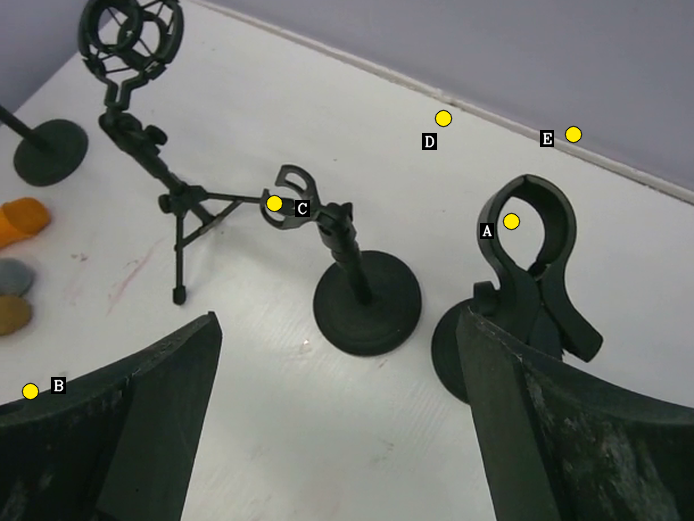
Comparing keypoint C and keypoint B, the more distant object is keypoint B.
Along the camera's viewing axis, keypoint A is 19.2 in out.
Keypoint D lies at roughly 22.0 in from the camera.
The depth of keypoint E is 20.0 in.
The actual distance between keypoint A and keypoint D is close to 6.4 in.
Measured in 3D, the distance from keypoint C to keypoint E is 14.9 in.
